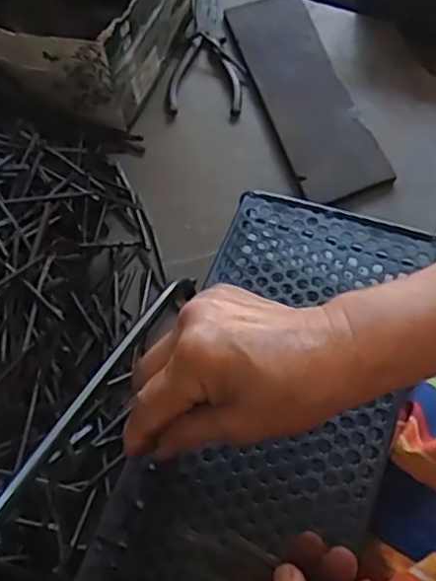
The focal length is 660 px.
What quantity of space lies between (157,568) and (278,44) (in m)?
0.51

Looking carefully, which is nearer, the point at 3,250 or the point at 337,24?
the point at 3,250

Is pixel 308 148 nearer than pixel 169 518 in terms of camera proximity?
No

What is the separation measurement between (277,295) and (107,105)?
260mm

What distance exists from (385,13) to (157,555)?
0.65 m

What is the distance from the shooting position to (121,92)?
0.58 m

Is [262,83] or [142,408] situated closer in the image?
[142,408]

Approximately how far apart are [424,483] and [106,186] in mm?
343

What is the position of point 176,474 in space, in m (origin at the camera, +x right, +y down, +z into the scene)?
(-0.025, 0.108, 0.394)

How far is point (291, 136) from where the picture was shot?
602 millimetres

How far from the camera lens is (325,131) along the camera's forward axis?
0.61m

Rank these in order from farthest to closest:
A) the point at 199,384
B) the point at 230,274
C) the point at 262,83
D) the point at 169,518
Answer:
the point at 262,83
the point at 230,274
the point at 169,518
the point at 199,384

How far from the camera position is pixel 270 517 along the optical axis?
0.48m

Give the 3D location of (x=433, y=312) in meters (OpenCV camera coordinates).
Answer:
(0.100, 0.010, 0.316)

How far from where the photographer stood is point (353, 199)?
0.58 meters

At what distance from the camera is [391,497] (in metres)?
0.48

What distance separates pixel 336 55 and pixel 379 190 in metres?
0.17

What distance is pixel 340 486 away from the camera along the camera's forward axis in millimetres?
487

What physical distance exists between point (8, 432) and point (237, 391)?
20.6 cm

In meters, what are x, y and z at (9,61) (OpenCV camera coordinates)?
(-0.184, -0.202, 0.566)

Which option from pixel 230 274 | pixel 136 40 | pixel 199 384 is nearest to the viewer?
pixel 199 384

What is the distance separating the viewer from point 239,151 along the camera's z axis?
0.61 m

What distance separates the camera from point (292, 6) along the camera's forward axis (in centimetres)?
69.5
